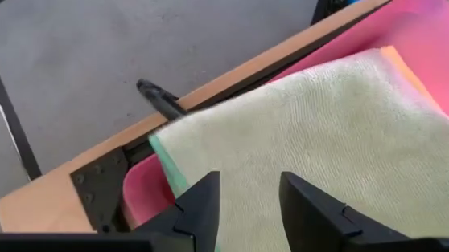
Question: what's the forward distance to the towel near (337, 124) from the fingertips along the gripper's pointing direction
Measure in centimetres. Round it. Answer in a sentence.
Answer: To be level with the towel near (337, 124), the gripper must still advance 9 cm.

